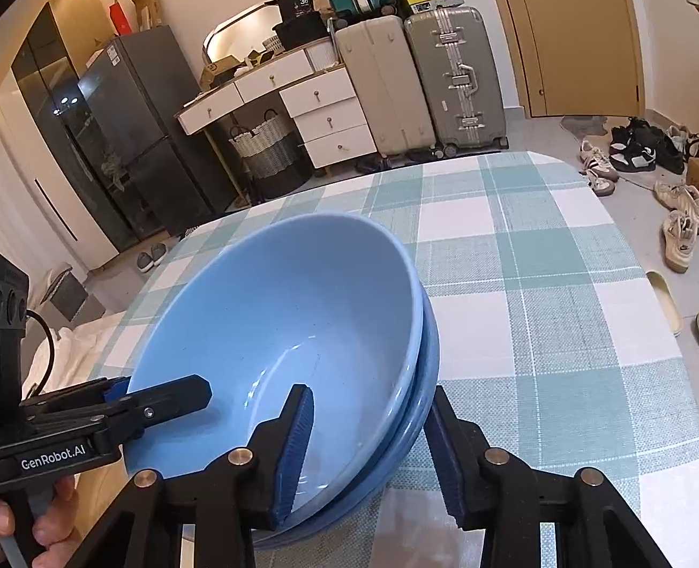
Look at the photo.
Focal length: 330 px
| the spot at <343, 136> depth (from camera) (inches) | 66 |
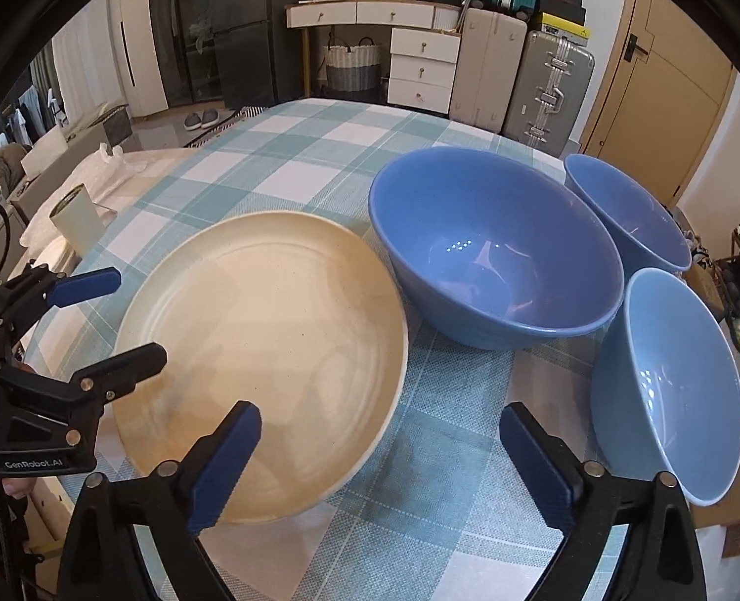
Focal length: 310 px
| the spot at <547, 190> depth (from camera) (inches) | 8 |
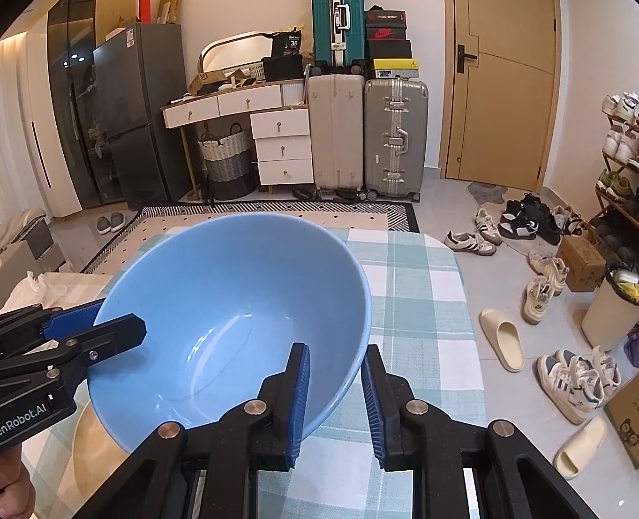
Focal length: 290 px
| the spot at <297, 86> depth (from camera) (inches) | 61 |
